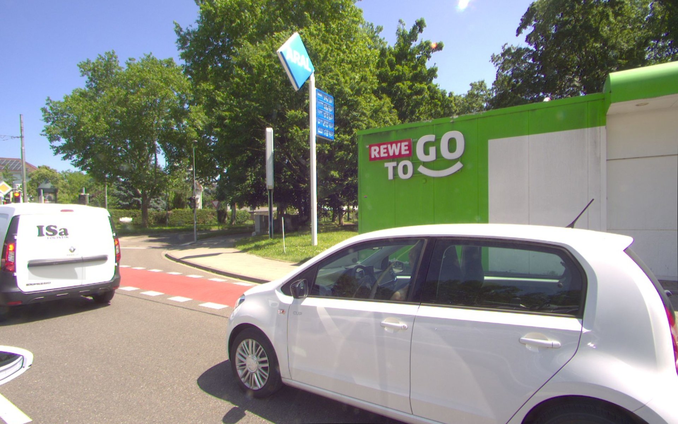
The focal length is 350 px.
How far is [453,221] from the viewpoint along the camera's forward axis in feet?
29.0

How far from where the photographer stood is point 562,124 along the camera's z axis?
7555 millimetres

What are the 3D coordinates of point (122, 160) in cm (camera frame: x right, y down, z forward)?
(-2705, -688, 4313)

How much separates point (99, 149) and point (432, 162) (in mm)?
36021

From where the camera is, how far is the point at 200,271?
10.6 m

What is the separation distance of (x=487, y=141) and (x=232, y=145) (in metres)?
20.6

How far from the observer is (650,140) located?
6937 mm

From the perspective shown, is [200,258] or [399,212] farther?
[200,258]

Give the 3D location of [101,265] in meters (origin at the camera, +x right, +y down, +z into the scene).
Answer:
(-4.13, 0.79, 6.02)

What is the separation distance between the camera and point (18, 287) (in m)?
5.05

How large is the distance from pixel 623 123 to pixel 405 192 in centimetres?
484

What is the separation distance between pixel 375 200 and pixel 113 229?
6.39 meters

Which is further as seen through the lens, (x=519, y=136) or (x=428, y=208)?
(x=428, y=208)

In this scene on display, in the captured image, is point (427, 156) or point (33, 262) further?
point (427, 156)

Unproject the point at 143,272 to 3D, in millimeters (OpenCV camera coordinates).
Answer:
(-5775, 1520, 10232)

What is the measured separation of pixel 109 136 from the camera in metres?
34.5

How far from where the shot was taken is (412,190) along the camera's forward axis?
9.42 m

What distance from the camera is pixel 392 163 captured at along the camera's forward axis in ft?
31.5

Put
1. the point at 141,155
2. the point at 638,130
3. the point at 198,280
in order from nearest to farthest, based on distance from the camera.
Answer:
1. the point at 638,130
2. the point at 198,280
3. the point at 141,155

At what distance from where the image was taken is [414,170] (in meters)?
9.29

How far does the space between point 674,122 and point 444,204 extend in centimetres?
464

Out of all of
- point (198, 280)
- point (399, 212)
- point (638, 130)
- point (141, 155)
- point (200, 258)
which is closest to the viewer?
point (638, 130)

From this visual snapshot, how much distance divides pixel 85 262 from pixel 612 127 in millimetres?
10408
